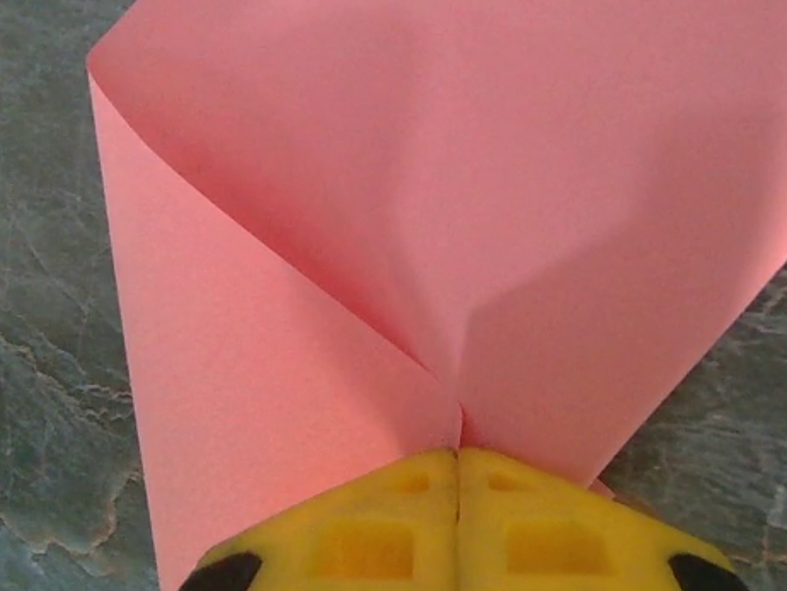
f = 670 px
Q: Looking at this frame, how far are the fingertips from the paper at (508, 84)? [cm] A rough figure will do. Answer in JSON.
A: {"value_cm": 6}
